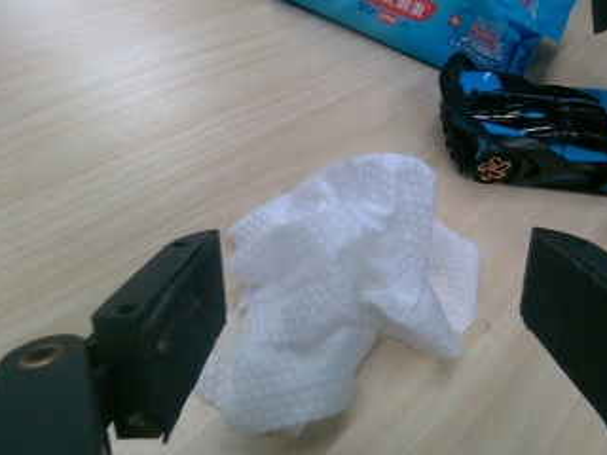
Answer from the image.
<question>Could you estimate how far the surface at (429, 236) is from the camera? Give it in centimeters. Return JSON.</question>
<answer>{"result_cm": 14.3}</answer>
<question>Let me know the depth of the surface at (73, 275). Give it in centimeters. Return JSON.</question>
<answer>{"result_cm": 16.2}</answer>
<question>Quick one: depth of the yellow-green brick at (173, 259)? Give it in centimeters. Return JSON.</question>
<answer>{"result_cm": null}</answer>
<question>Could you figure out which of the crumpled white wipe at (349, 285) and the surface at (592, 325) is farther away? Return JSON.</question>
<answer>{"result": "crumpled white wipe at (349, 285)"}</answer>
